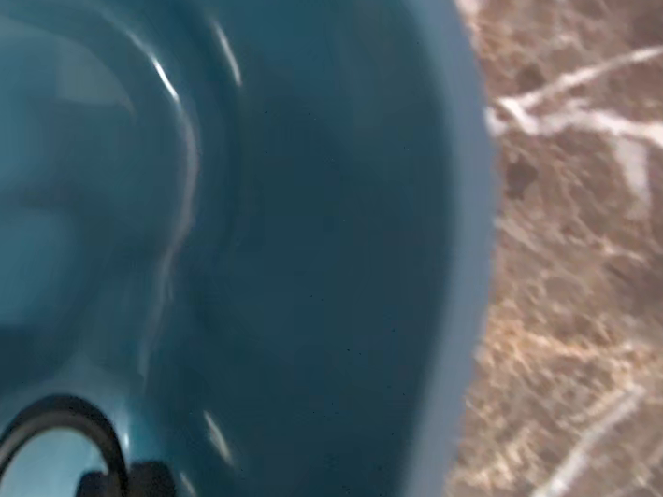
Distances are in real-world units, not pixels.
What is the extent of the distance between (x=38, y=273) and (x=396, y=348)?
7.0 cm

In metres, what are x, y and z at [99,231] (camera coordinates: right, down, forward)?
(-0.044, -0.002, 0.118)

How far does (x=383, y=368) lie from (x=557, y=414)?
11.3 cm

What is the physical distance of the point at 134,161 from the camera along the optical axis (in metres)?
0.118

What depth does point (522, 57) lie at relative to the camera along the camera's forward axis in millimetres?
159

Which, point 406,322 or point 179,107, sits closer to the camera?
point 406,322

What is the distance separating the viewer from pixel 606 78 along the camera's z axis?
0.171 m

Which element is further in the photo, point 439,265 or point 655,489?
point 655,489

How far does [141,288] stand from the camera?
124 mm

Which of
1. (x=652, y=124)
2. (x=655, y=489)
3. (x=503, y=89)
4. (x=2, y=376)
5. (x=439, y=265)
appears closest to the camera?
(x=439, y=265)

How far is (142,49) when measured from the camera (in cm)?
11.3

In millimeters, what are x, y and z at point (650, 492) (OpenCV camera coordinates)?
(72, 54, 203)

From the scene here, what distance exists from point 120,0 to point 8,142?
33mm

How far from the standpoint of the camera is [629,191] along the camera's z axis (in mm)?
181

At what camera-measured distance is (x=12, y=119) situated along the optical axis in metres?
0.105

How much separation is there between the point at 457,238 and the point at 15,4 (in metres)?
0.082

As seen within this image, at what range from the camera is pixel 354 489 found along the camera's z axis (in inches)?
3.41

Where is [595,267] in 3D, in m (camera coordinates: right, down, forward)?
(0.057, 0.002, 0.181)

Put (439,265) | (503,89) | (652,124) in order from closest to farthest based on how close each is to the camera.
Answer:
1. (439,265)
2. (503,89)
3. (652,124)

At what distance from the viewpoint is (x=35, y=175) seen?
110 mm

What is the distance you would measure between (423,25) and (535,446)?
0.448 ft

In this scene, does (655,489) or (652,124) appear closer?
(652,124)
